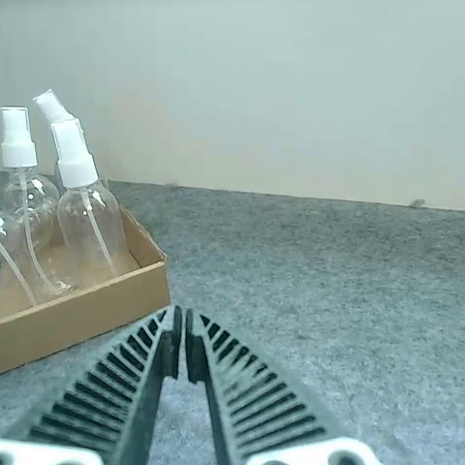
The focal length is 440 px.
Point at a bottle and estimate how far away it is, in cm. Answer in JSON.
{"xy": [88, 210], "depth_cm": 29.4}
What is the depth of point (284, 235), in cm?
40.6
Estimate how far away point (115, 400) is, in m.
0.091
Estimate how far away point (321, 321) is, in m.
0.306
